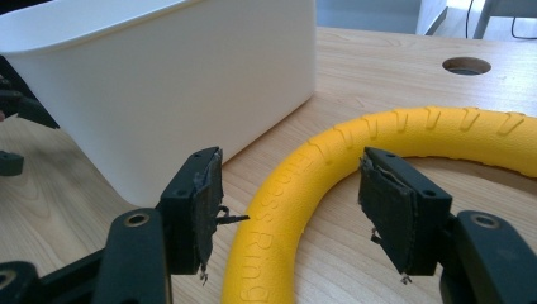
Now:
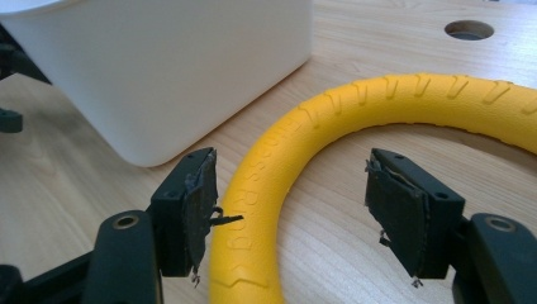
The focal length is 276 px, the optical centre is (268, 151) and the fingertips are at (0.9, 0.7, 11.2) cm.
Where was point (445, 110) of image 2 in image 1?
[458, 143]
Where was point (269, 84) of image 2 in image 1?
[275, 119]
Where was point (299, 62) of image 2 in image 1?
[304, 98]
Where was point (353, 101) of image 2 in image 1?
[365, 136]
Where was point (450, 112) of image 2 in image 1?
[463, 144]
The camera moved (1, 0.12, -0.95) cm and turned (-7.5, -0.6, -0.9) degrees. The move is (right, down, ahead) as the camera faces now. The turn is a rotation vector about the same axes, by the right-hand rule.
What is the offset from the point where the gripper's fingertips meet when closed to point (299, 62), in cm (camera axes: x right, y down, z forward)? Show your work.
Same point in image 1: (304, 98)
Lens distortion: small
Without the rotation = (304, 98) rotated by (7.5, 0.6, 0.9) degrees = (309, 60)
Disparity in x = 309 − 299 = 10 px
Pixels from centre = 309 − 268 = 41 px
Depth = (focal length × move right − pixels from centre × move ahead) / disparity = (276 × 1 − 41 × (-0.95)) / 10 = (276 − (-38.95)) / 10 = 314.95 / 10 = 31.5 cm
Right of the camera = (x − centre x) × depth / focal length = (299 − 268) × 31.5 / 276 = 3.5 cm
Down from the camera = (y − centre y) × depth / focal length = (62 − 151) × 31.5 / 276 = -10.2 cm
Offset = (right, down, depth) − fingertips = (3.5, -10.2, 31.5) − (0.9, 0.7, 11.2) = (2.6, -10.9, 20.3) cm
Between the fingers? no
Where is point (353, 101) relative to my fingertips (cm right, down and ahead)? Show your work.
Same point in image 1: (365, 136)
Lens distortion: small
Without the rotation = (365, 136) rotated by (7.5, 0.6, 0.9) degrees = (370, 101)
Disparity in x = 370 − 353 = 17 px
Pixels from centre = 370 − 268 = 102 px
Depth = (focal length × move right − pixels from centre × move ahead) / disparity = (276 × 1 − 102 × (-0.95)) / 17 = (276 − (-96.9)) / 17 = 372.9 / 17 = 21.9 cm
Right of the camera = (x − centre x) × depth / focal length = (353 − 268) × 21.9 / 276 = 6.7 cm
Down from the camera = (y − centre y) × depth / focal length = (101 − 151) × 21.9 / 276 = -4.0 cm
Offset = (right, down, depth) − fingertips = (6.7, -4.0, 21.9) − (0.9, 0.7, 11.2) = (5.8, -4.7, 10.7) cm
Between the fingers? no
